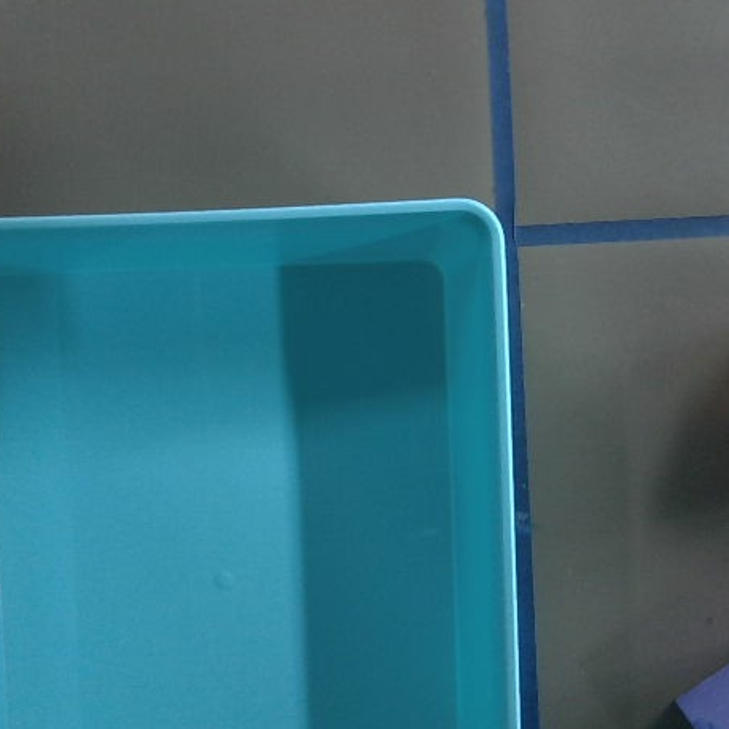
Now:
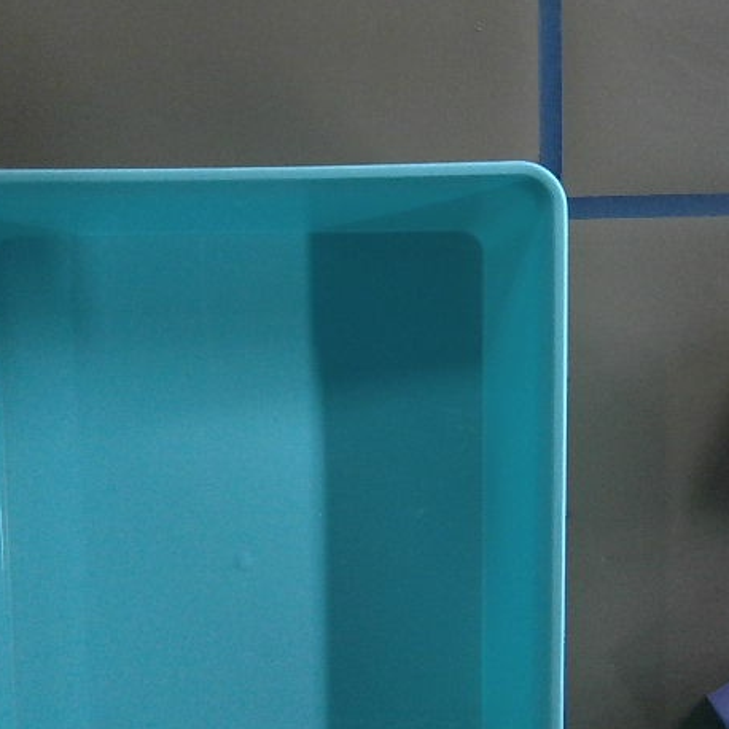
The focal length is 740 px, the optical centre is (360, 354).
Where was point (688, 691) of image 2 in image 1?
[658, 695]
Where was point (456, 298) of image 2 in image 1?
[420, 324]
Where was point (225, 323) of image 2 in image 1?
[202, 354]
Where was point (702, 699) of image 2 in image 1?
[672, 702]
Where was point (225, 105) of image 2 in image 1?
[197, 149]
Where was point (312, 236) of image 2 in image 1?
[282, 269]
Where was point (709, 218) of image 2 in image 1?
[656, 242]
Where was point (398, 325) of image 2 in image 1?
[366, 351]
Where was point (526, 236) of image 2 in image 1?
[475, 265]
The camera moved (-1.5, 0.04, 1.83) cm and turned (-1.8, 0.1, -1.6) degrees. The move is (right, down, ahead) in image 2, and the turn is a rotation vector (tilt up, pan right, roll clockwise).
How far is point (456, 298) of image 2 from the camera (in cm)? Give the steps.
Match in image 1: (420, 324)
Lens distortion: small
With the camera's turn undone = (420, 324) rotated by (1.8, -0.1, 1.6) degrees = (420, 302)
Shift in x = 420 - 456 = -36 px
Pixels from centre = 420 - 360 = 60 px
Depth = (focal length * move right - pixels from centre * move ahead) / shift = (740 * (-1.5) - 60 * 1.83) / (-36) = (-1110 - 109.8) / (-36) = -1219.8 / (-36) = 33.9 cm
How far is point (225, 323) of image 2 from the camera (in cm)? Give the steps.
Match in image 1: (202, 354)
Lens distortion: small
With the camera's turn undone = (202, 354) rotated by (1.8, -0.1, 1.6) degrees = (201, 326)
Shift in x = 201 - 225 = -24 px
Pixels from centre = 201 - 360 = -159 px
Depth = (focal length * move right - pixels from centre * move ahead) / shift = (740 * (-1.5) - (-159) * 1.83) / (-24) = (-1110 - (-290.97)) / (-24) = -819.03 / (-24) = 34.1 cm
